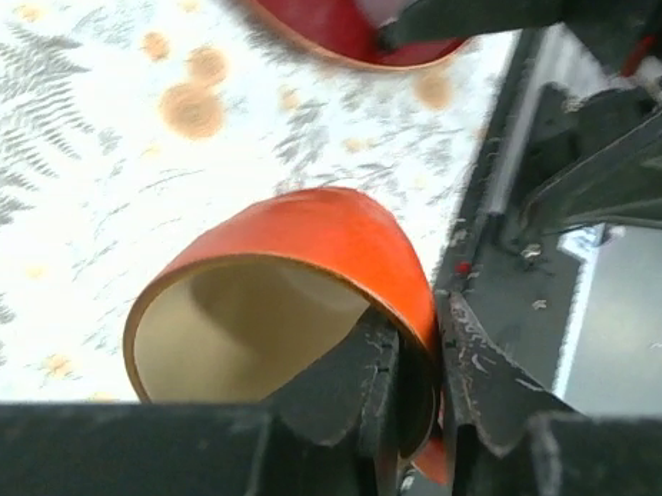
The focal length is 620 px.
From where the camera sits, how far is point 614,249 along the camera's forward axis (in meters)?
0.612

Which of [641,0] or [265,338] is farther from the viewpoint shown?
[641,0]

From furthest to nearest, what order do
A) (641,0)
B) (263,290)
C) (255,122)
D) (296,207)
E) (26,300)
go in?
(255,122) → (26,300) → (641,0) → (263,290) → (296,207)

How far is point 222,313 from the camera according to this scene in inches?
6.09

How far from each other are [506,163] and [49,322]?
1.302 feet

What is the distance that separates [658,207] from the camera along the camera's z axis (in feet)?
0.591

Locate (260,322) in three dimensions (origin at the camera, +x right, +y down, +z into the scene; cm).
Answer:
(-1.7, 1.9, 16.1)

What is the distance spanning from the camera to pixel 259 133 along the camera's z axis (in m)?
0.496

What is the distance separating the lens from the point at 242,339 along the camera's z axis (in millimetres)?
158

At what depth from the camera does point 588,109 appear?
0.488 metres

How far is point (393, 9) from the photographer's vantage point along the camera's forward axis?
52.1cm

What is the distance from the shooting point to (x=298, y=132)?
509 millimetres

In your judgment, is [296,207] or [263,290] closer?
[296,207]

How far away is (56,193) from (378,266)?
0.371 m

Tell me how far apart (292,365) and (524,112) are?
504 mm

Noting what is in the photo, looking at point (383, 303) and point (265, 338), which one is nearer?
point (383, 303)

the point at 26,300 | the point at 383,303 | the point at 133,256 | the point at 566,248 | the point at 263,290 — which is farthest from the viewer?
the point at 566,248

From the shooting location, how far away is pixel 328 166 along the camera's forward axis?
1.684 ft

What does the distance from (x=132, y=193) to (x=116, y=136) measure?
0.042 meters

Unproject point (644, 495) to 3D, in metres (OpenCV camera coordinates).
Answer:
(0.016, 0.013, 0.030)

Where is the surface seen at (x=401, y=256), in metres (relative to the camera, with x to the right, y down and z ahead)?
(0.016, 0.002, 0.134)

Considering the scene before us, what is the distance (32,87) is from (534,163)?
1.348 ft

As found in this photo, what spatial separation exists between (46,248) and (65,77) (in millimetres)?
120
